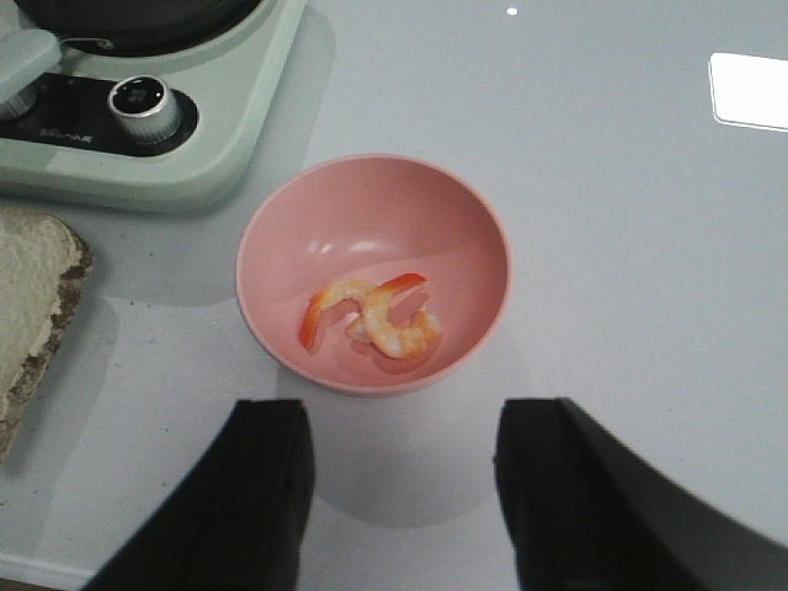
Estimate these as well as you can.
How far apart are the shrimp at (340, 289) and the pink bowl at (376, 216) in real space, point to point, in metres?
0.046 metres

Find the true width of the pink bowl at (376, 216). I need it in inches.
5.1 inches

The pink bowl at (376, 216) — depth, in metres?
0.341 metres

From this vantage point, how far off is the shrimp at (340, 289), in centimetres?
33.7 centimetres

